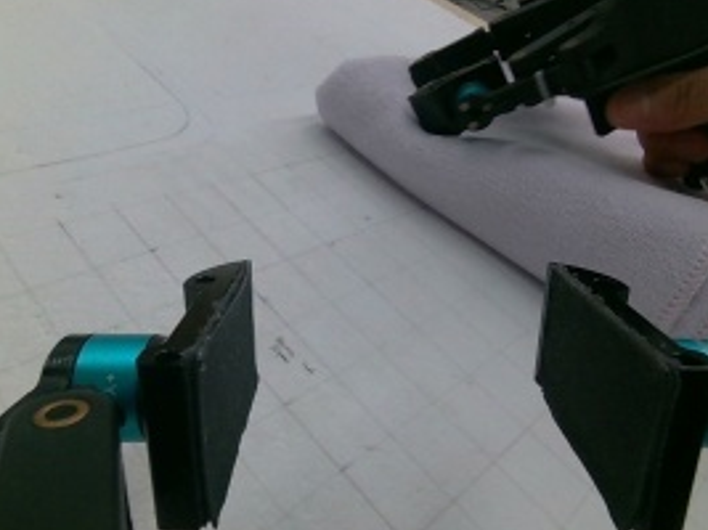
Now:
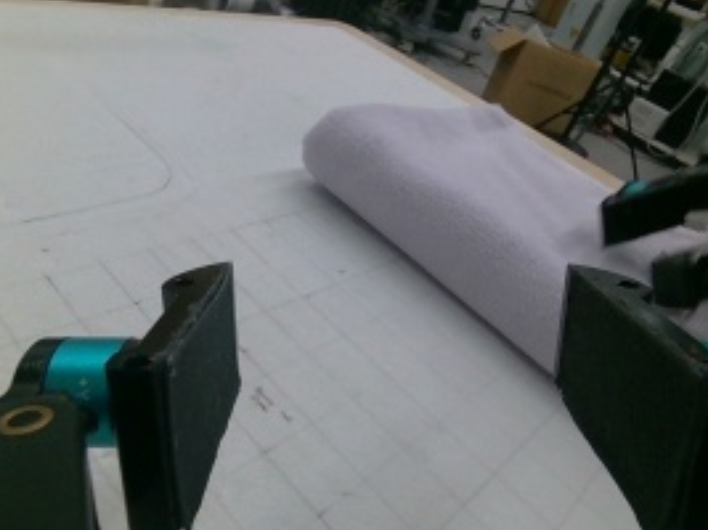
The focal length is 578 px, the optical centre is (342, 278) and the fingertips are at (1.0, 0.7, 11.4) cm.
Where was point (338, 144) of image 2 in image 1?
[350, 98]
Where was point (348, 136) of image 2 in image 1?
[361, 91]
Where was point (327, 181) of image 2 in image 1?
[343, 133]
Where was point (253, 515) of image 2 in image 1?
[273, 469]
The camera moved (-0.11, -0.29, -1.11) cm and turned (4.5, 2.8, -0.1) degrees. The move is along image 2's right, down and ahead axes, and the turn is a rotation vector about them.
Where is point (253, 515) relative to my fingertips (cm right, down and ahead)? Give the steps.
Match in image 1: (273, 469)
Lens distortion: small
Corrected for the turn = (273, 469) rotated by (-4.5, -2.8, 0.1) degrees = (241, 522)
Parallax in x = 241 − 253 = -12 px
Pixels from centre = 241 − 342 = -101 px
Depth = (focal length × move right − pixels from centre × move ahead) / parallax = (578 × (-0.11) − (-101) × (-1.11)) / (-12) = (-63.58 − 112.11) / (-12) = -175.69 / (-12) = 14.6 cm
Right of the camera = (x − centre x) × depth / focal length = (253 − 342) × 14.6 / 578 = -2.2 cm
Down from the camera = (y − centre y) × depth / focal length = (515 − 278) × 14.6 / 578 = 6.0 cm
Offset = (right, down, depth) − fingertips = (-2.2, 6.0, 14.6) − (1.0, 0.7, 11.4) = (-3.2, 5.3, 3.2) cm
Between the fingers? no
